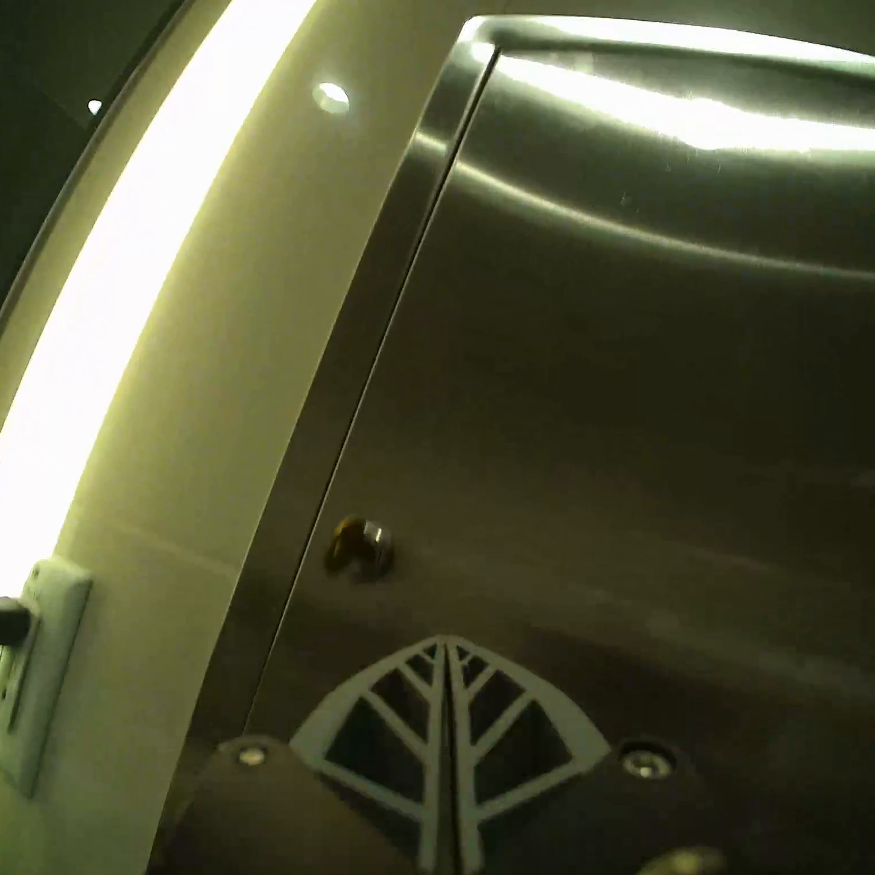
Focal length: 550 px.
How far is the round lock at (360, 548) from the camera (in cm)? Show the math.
Actual span ≈ 2.4 cm
Edges: (330, 542), (393, 556)
Apparent span = √((393 - 330)² + (556 - 542)²) = 65 px
Depth = focal length · actual span / apparent span = 550 · 2.4 / 65 = 20.3 cm
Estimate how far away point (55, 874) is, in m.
0.226
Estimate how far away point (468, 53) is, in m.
0.251
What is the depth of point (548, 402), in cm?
20.3
